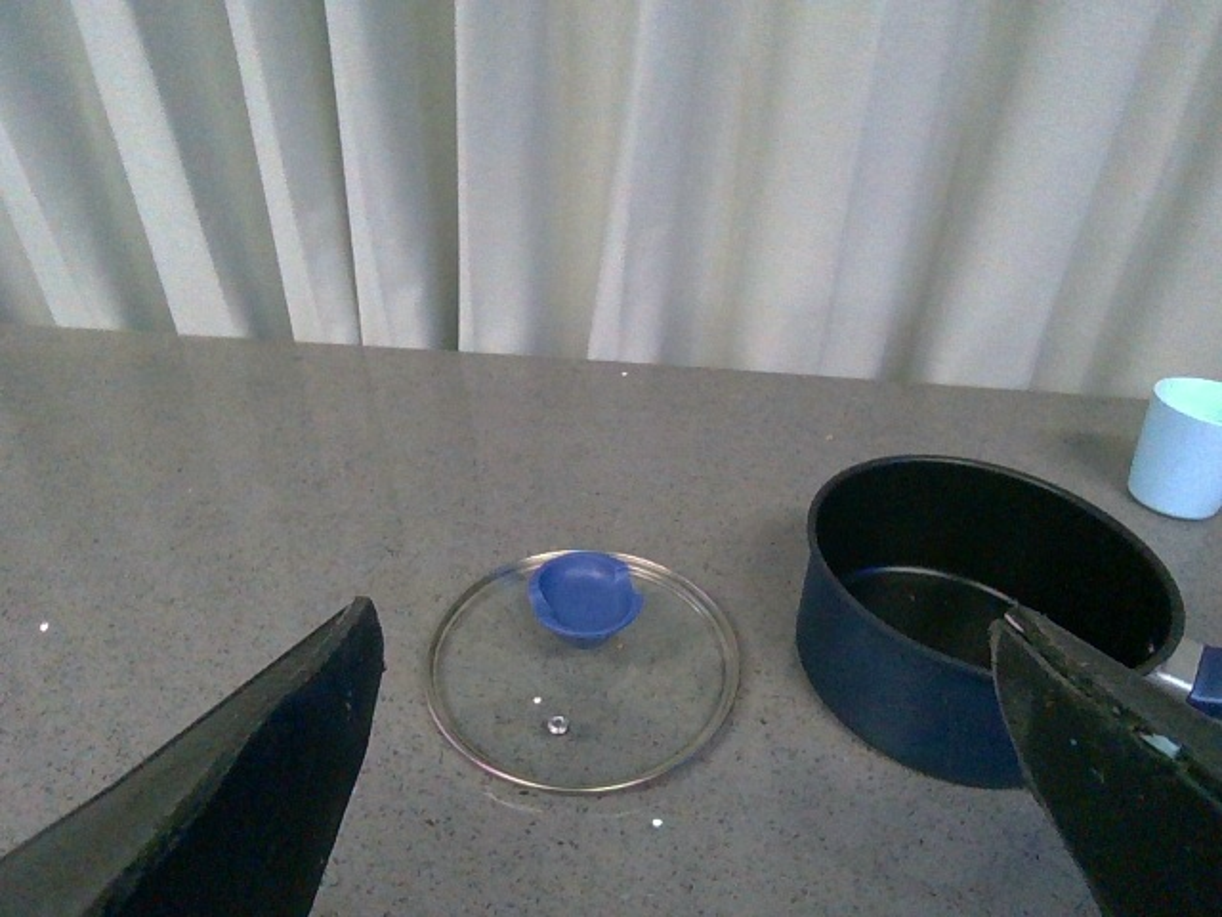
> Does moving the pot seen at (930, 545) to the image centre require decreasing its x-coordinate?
yes
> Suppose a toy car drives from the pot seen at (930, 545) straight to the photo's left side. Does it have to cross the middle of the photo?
yes
